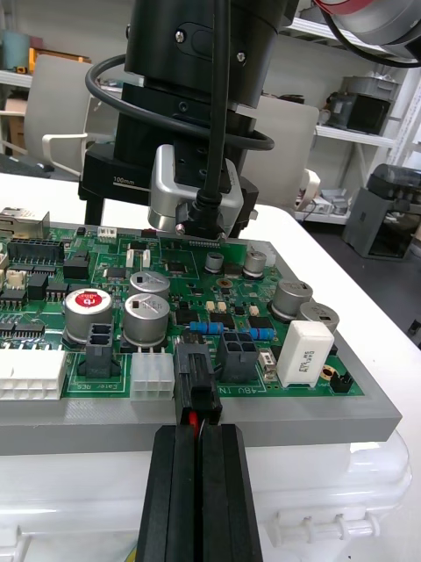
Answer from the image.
Q: How far into the scene is point <28, 70>, counting from the camera, in millimetres? Roughly is fine.
A: 2149 millimeters
Q: How far into the scene is point <362, 258>, counting from the camera, in millimetres? Roughly is fine.
A: 2620 millimeters
Q: How far into the scene is point <391, 384>, counting from the camera, in millimetres? Roughly is fine.
A: 368 millimeters
Q: How far into the scene is point <108, 515>, counting from the camera, in millimetres? Roughly is fine.
A: 127 millimeters
Q: How far into the scene is point <21, 435>, counting from the camera, in millimetres? Roughly is fine.
A: 98 millimeters
Q: How far into the scene is point <45, 434>, counting from the camera, in millimetres? Roughly is fine.
A: 100 millimeters
Q: In this picture, how far from the camera is point <361, 547>, in millimetres? Roughly is fine.
A: 219 millimeters
